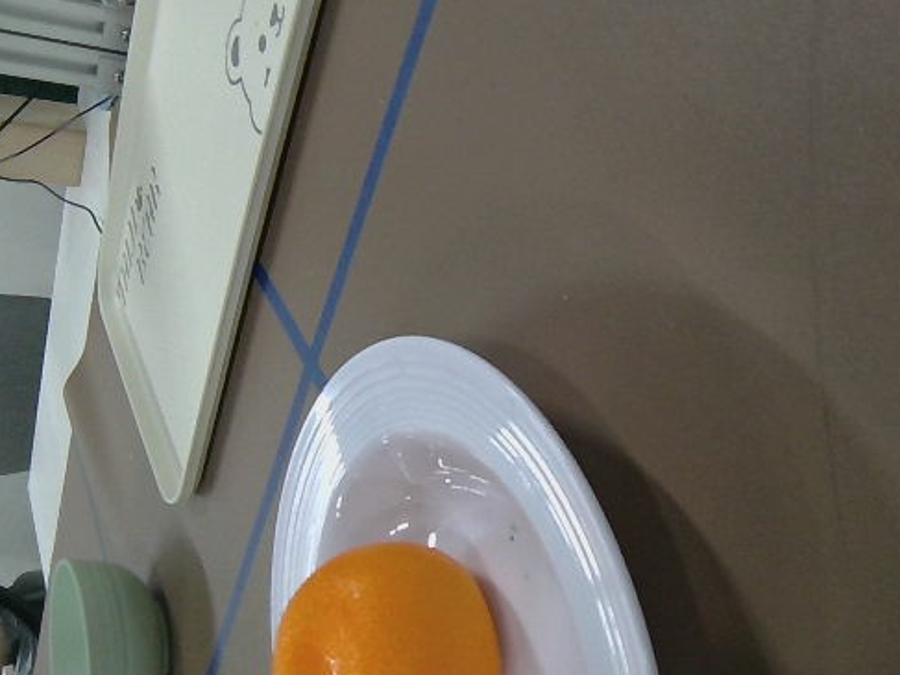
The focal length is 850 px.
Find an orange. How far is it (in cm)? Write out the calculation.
Position in the image: (385, 662)
Endpoints: (274, 668), (499, 668)
Span in the image = 499 - 274 = 225 px
Actual span: about 7.1 cm
Distance = focal length * actual span / span in the image = 850 * 7.1 / 225 = 26.8 cm
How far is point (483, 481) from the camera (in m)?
0.274
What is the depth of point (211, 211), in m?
0.510
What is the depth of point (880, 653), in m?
0.185
